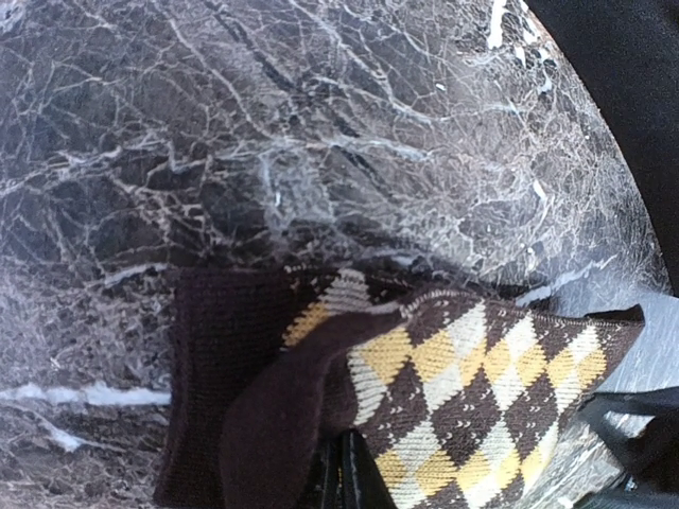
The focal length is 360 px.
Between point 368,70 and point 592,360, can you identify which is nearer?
point 368,70

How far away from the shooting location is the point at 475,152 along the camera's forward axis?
0.327ft

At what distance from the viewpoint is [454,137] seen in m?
0.096

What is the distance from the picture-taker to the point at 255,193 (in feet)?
0.255

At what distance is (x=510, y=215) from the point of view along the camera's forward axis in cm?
11.0

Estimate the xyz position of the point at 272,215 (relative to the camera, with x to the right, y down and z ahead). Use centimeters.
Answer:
(-1.3, -0.9, 8.0)

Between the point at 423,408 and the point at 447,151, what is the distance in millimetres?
73

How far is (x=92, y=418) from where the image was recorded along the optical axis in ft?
0.231

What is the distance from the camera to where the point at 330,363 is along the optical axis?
0.254ft

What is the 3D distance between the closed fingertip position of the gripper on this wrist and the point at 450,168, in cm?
8.5

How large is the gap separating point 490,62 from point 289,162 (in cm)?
7.5

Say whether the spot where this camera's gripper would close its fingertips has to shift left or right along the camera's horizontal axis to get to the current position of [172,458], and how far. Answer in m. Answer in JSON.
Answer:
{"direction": "left", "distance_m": 0.043}

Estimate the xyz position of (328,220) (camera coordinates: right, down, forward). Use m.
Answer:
(0.000, -0.008, 0.085)

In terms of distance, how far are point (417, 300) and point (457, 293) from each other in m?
0.013

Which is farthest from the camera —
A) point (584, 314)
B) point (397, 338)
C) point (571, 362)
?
point (584, 314)

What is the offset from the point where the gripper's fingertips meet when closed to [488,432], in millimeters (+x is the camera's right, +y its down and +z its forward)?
(50, 5, 11)

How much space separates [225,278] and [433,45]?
0.083m

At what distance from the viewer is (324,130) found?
0.081 metres

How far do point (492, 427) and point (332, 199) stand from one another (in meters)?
0.091

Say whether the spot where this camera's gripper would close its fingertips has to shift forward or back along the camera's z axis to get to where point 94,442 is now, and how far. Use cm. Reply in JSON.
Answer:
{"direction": "back", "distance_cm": 2.1}

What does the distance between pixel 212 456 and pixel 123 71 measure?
0.093m

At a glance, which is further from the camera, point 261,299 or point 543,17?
point 543,17

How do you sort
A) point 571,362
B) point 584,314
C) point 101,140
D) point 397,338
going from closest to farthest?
point 101,140 → point 397,338 → point 571,362 → point 584,314

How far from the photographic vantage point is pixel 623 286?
0.536 feet

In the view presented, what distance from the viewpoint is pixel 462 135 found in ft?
0.317

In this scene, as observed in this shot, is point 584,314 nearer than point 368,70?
No

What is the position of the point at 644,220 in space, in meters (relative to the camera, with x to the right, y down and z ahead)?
(0.193, -0.022, 0.165)
